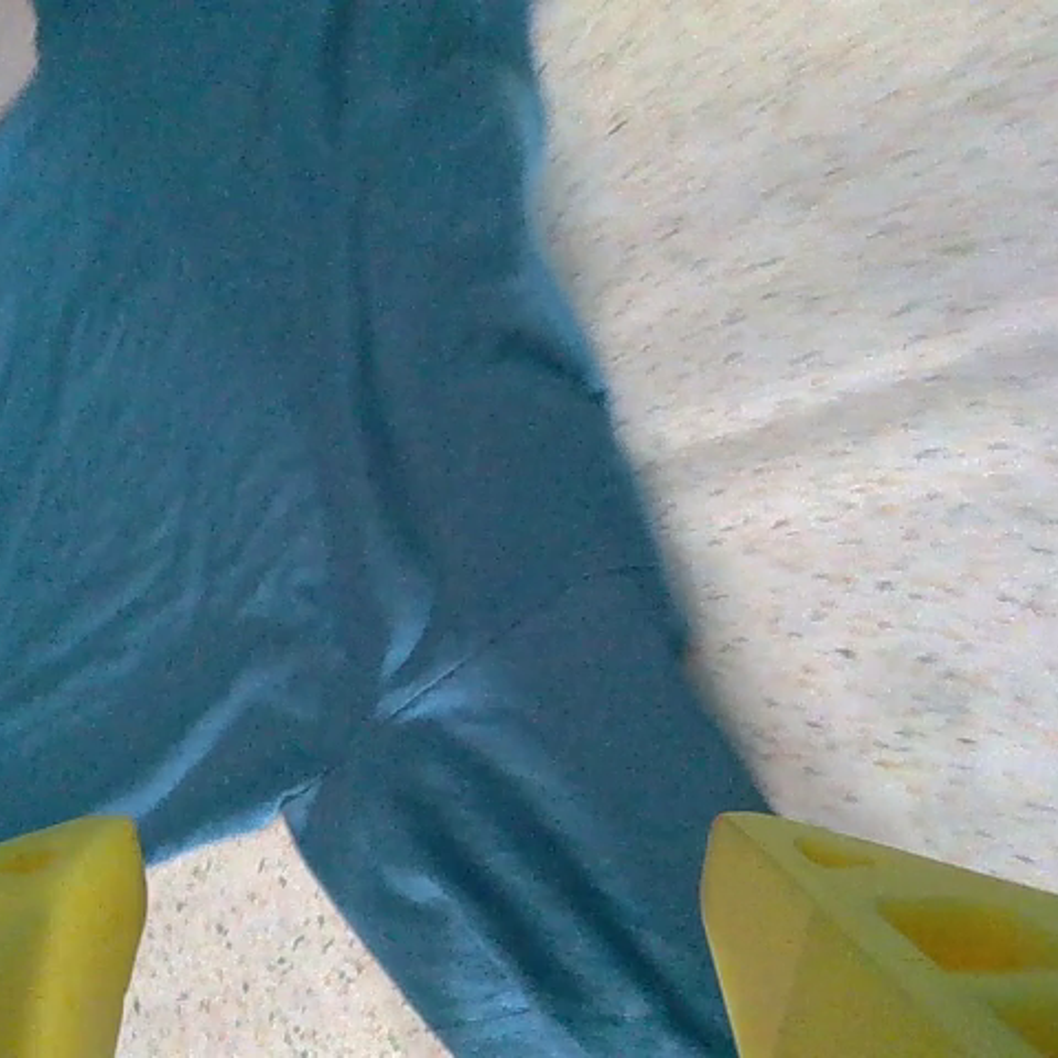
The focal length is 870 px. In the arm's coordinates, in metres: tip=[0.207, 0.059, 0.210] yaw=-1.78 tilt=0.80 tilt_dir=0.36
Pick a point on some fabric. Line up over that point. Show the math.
Fabric: at (192, 501)
Where the gripper would land: (731, 755)
Offset right in the image ≈ -0.224 m
Offset up in the image ≈ 0.107 m
Image right, in the arm's axes = (cos(yaw), sin(yaw)) = (cos(-1.78), sin(-1.78)) = (-0.208, -0.978)
Image up, in the arm's axes = (-sin(yaw), cos(yaw)) = (0.978, -0.208)
Move = offset right * image right + offset up * image up = -0.224 * (-0.208, -0.978) + 0.107 * (0.978, -0.208) = (0.151, 0.197) m
Target = tip + move = (0.207, 0.059) + (0.151, 0.197) = (0.358, 0.256) m
Length of the move = sqrt(0.151^2 + 0.197^2) = 0.248 m
Lined up before the move (within 0.02 m)? 0.248 >= 0.02, so no
